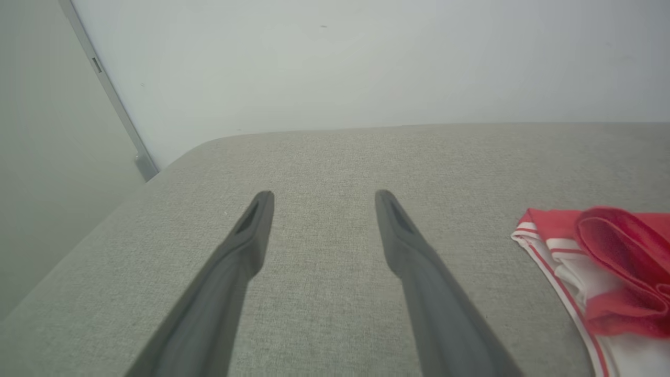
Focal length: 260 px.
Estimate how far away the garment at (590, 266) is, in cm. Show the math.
Actual size ~ 9.6 cm
Endpoints: (590, 208), (590, 357)
Apparent size = 357 - 208 = 149 px
Depth = focal length * actual size / apparent size = 260 * 9.6 / 149 = 16.8 cm
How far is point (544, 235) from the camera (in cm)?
20.0
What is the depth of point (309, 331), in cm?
18.1
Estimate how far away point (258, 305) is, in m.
0.200
